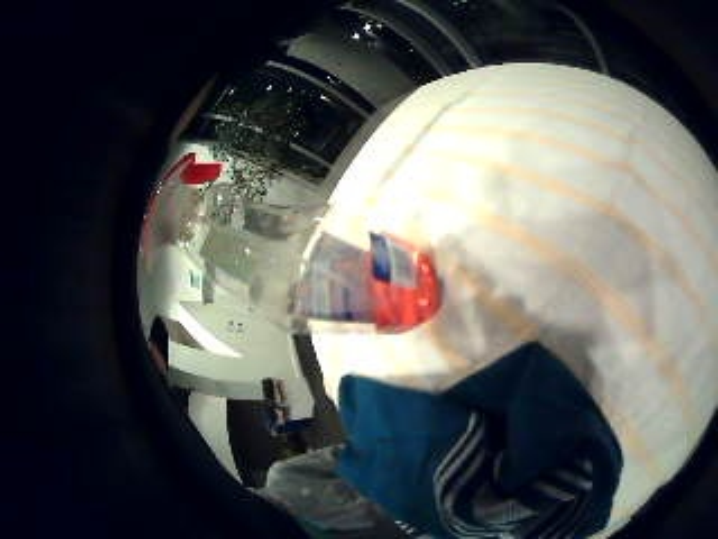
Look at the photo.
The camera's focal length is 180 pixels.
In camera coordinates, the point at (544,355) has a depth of 10.7 cm.
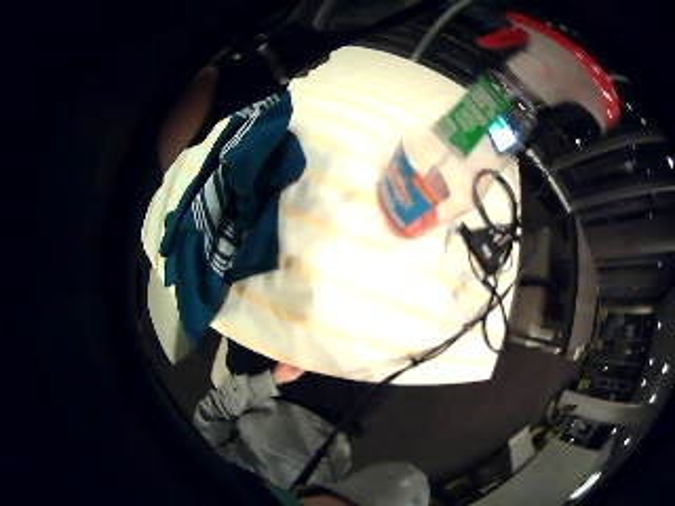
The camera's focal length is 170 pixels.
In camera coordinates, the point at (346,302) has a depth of 22.7 cm.
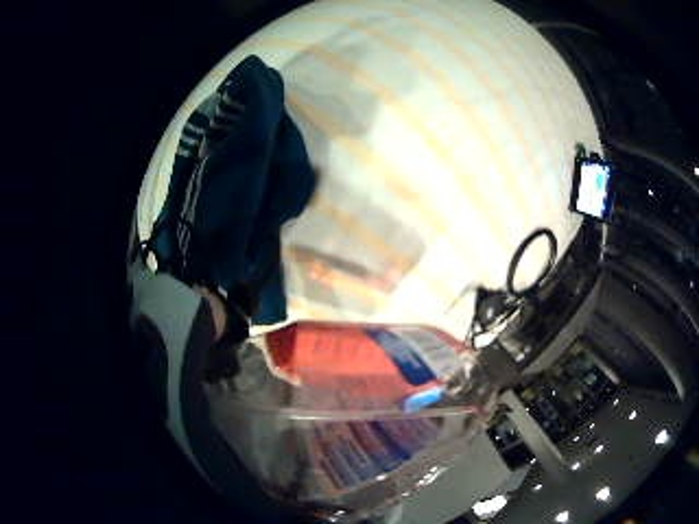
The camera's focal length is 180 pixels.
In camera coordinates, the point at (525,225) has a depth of 23.9 cm.
